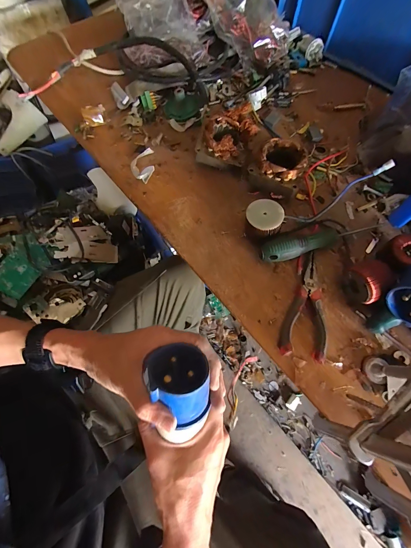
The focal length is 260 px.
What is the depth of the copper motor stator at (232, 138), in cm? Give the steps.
Opposite edges: (248, 102), (223, 164)
Real span across the view ≈ 11.0 cm
Span in the image = √((248 - 223)² + (164 - 102)²) = 67 px
Distance = focal length · real span / span in the image = 260 · 11.0 / 67 = 42.7 cm
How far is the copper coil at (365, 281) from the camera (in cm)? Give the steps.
Opposite edges: (342, 280), (395, 279)
Real span across the view ≈ 6.9 cm
Span in the image = √((395 - 342)² + (280 - 279)²) = 53 px
Distance = focal length · real span / span in the image = 260 · 6.9 / 53 = 33.8 cm
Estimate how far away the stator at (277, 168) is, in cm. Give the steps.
Opposite edges: (289, 139), (264, 193)
Real span across the view ≈ 9.3 cm
Span in the image = √((289 - 264)² + (193 - 139)²) = 60 px
Distance = focal length · real span / span in the image = 260 · 9.3 / 60 = 40.3 cm
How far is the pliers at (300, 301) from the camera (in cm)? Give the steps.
Opposite edges: (308, 254), (291, 353)
Real span across the view ≈ 13.5 cm
Span in the image = √((308 - 291)² + (353 - 254)²) = 100 px
Distance = focal length · real span / span in the image = 260 · 13.5 / 100 = 35.1 cm
